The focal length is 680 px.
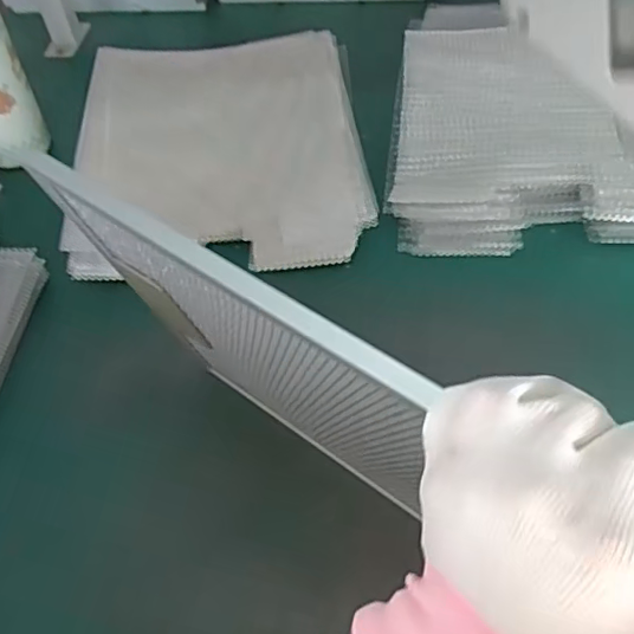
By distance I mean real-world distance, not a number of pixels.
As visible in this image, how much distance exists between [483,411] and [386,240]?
42.7 cm

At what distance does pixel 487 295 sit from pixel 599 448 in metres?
0.39

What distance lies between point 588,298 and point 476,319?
0.316ft

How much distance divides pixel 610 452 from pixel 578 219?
44.9cm

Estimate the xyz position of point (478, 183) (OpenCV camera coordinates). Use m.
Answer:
(0.148, -0.122, 0.621)

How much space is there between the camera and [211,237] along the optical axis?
0.61 meters

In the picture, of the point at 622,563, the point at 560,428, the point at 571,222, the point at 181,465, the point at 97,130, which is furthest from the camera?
the point at 97,130

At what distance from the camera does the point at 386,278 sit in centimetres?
58.7

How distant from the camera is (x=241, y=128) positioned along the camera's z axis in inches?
27.78

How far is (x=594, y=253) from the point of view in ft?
1.92

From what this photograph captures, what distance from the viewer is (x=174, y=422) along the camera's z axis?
0.54m

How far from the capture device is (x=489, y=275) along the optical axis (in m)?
0.59

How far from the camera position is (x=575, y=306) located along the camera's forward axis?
56.4 centimetres

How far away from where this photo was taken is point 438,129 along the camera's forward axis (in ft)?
2.17

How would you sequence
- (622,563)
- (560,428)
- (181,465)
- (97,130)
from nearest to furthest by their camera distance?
(622,563), (560,428), (181,465), (97,130)

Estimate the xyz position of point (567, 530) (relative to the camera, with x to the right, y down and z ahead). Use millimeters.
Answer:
(65, 55, 175)

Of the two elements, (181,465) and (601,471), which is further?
(181,465)

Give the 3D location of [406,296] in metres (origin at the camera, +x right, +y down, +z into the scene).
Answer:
(0.075, -0.017, 0.571)

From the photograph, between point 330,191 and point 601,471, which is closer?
point 601,471

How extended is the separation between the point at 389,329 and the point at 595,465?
0.36 meters

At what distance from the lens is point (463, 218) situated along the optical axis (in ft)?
2.00

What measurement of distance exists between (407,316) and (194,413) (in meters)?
0.19

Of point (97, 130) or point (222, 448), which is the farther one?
point (97, 130)
